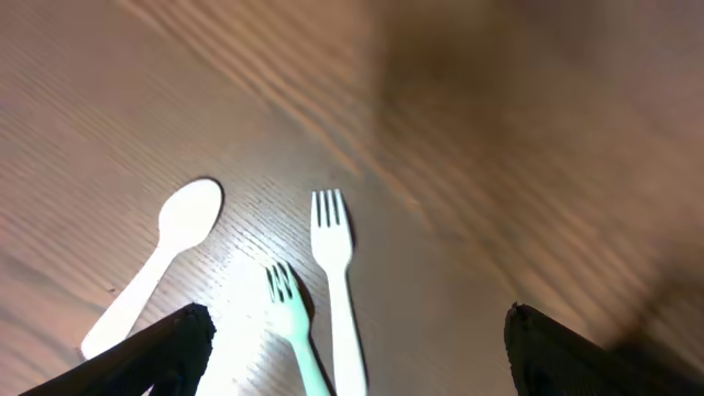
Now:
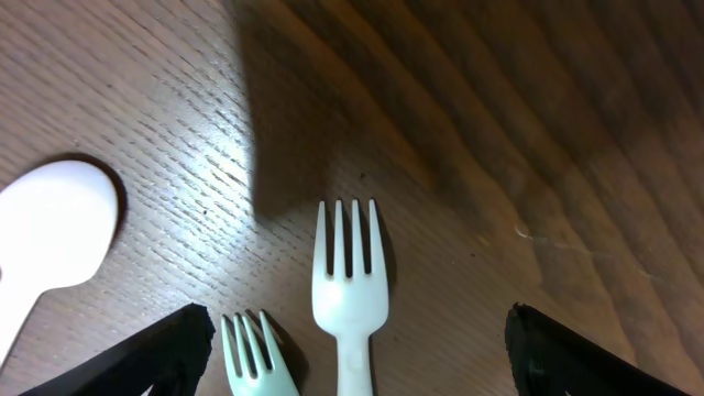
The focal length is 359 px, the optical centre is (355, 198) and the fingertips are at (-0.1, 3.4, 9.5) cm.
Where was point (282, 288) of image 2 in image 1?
[296, 246]
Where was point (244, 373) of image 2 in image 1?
[276, 300]
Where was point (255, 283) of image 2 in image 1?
[283, 244]
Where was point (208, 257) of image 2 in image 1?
[259, 229]
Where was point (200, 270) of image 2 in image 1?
[255, 237]
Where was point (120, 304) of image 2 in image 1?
[210, 263]
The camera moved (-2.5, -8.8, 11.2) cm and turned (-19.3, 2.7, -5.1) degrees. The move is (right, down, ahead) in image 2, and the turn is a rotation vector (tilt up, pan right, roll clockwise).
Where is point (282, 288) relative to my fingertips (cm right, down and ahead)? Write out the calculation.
Match in image 1: (296, 246)
Lens distortion: small
Corrected for the turn = (296, 246) rotated by (19.3, -2.7, 5.1) degrees = (279, 117)
Shift in y = 117 - 288 = -171 px
Pixels from centre = 117 - 198 = -81 px
Depth = (focal length * move down - pixels from centre * move ahead) / shift = (359 * (-8.8) - (-81) * 11.2) / (-171) = (-3159.2 - (-907.2)) / (-171) = -2252 / (-171) = 13.2 cm
Right of the camera = (x - centre x) * depth / focal length = (282 - 355) * 13.2 / 359 = -2.7 cm
Down from the camera = (y - centre y) * depth / focal length = (288 - 198) * 13.2 / 359 = 3.3 cm
Offset = (right, down, depth) - fingertips = (-2.7, 3.3, 13.2) - (-0.1, 3.4, 9.5) = (-2.6, -0.1, 3.7) cm
If I closed now, would that point be between the fingertips? no
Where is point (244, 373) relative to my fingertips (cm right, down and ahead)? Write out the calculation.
Match in image 1: (276, 300)
Lens distortion: small
Corrected for the turn = (276, 300) rotated by (19.3, -2.7, 5.1) degrees = (258, 169)
Shift in y = 169 - 373 = -204 px
Pixels from centre = 169 - 198 = -29 px
Depth = (focal length * move down - pixels from centre * move ahead) / shift = (359 * (-8.8) - (-29) * 11.2) / (-204) = (-3159.2 - (-324.8)) / (-204) = -2834.4 / (-204) = 13.9 cm
Right of the camera = (x - centre x) * depth / focal length = (244 - 355) * 13.9 / 359 = -4.3 cm
Down from the camera = (y - centre y) * depth / focal length = (373 - 198) * 13.9 / 359 = 6.8 cm
Offset = (right, down, depth) - fingertips = (-4.3, 6.8, 13.9) - (-0.1, 3.4, 9.5) = (-4.2, 3.4, 4.4) cm
If I closed now, would that point be between the fingertips? no
